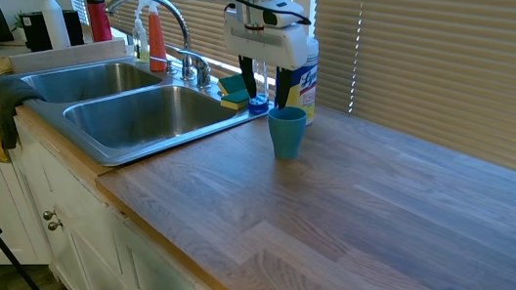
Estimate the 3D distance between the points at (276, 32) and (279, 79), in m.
0.095
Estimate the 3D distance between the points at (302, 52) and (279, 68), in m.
0.061
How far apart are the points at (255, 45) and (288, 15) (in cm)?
10.9
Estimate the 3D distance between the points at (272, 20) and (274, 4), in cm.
2.9
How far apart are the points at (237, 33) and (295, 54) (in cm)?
15.3
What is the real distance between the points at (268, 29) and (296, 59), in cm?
7.1
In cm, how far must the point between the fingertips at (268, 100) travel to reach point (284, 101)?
5.1
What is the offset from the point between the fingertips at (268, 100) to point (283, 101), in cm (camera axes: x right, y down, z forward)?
3.1, 1.0, -4.0
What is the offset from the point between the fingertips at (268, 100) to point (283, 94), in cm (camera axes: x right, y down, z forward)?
3.1, 0.0, -5.3
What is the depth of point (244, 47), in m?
0.759
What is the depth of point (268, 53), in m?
0.719
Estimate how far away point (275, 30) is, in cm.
66.6
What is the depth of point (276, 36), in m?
0.687
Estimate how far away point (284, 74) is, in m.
0.730
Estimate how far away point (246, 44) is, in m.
0.751
